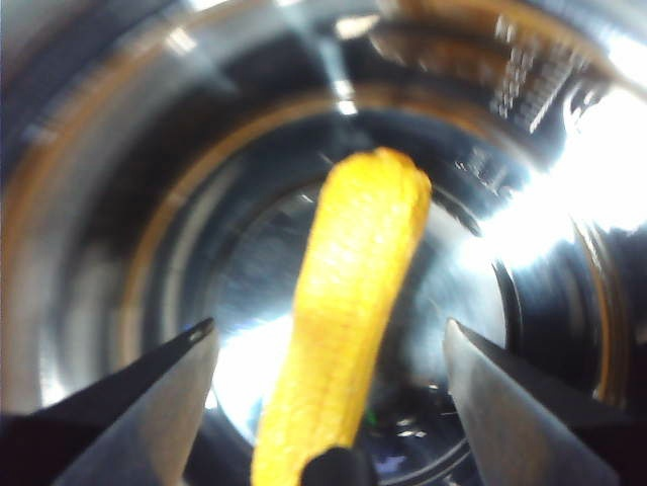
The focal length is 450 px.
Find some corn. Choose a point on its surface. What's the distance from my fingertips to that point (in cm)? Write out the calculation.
Where the fingertips would meet: at (331, 329), depth ≈ 13.4 cm
Corn: at (343, 344), depth ≈ 14.8 cm
Ahead = object depth - fingertip depth = 14.8 - 13.4 = 1.4 cm
Right of the fingertips ≈ 0.4 cm
Down from the fingertips ≈ 0.8 cm
Straight-line distance = √(ahead² + right² + down²) = √(1.4² + 0.4² + 0.8²) = 1.7 cm
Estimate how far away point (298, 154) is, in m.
0.214
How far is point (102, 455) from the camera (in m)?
0.076
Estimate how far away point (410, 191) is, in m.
0.155
